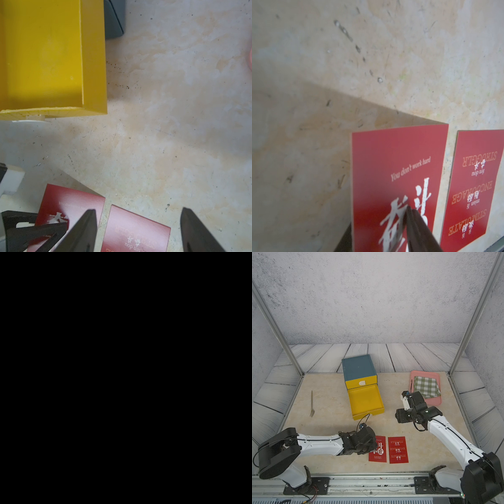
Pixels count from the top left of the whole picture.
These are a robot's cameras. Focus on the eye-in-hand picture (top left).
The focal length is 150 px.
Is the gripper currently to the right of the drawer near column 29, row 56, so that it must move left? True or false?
True
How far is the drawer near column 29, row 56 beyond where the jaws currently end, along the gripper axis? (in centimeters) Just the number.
18.7
